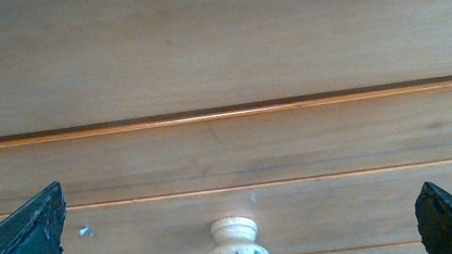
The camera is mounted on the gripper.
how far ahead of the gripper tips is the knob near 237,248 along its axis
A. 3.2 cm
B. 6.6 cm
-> A
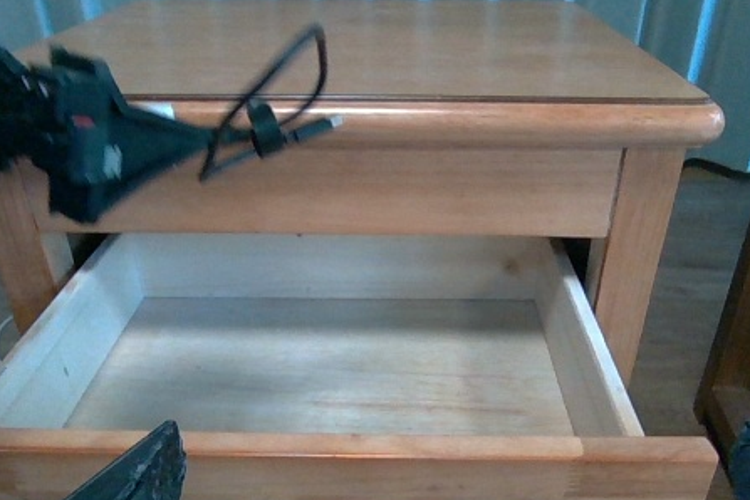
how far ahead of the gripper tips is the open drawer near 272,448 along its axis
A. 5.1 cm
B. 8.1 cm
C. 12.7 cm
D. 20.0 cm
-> C
